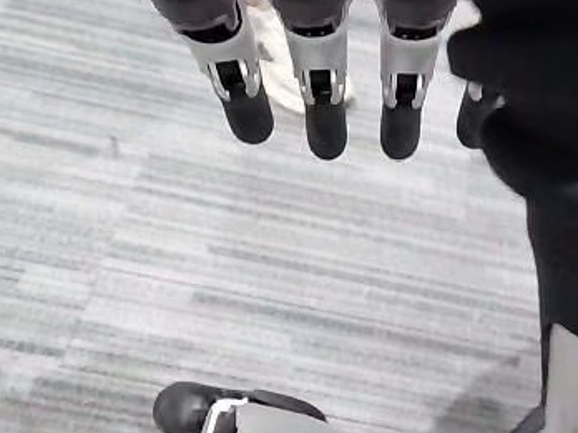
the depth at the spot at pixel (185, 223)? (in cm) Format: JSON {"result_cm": 68.9}
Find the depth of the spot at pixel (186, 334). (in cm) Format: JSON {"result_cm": 61.7}
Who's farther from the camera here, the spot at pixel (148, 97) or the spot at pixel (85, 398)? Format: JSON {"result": "spot at pixel (148, 97)"}
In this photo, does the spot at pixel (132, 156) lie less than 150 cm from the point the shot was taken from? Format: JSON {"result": true}
